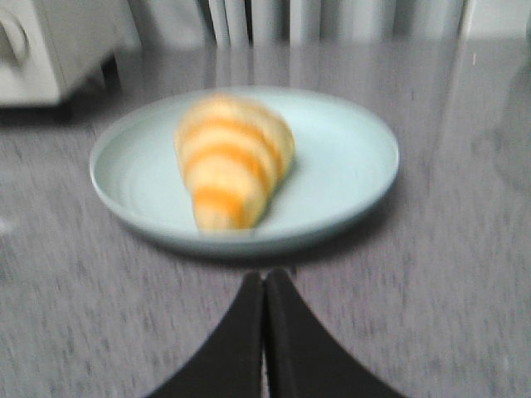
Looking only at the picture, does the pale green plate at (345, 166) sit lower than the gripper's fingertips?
No.

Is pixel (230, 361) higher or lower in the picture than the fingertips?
Lower.

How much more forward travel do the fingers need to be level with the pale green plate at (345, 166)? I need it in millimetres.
183 millimetres.

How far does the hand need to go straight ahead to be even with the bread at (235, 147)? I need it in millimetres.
140 millimetres.

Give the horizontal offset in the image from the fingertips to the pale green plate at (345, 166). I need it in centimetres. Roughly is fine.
6 centimetres to the right.

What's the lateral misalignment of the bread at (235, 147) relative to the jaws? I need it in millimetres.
19 millimetres to the left.

